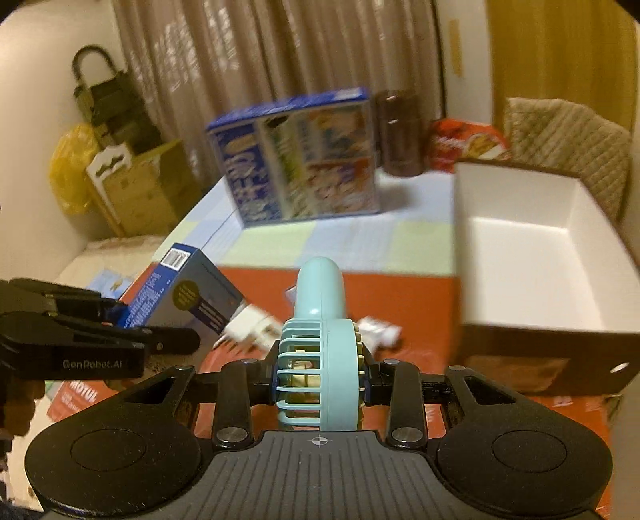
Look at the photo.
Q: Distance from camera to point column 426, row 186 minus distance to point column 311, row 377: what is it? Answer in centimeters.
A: 49.6 cm
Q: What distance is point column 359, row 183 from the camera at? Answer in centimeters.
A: 50.2 cm
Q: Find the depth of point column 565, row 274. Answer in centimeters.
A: 34.8 cm
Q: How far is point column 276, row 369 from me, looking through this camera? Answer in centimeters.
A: 10.1 cm
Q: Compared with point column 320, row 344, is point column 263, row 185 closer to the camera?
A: nope
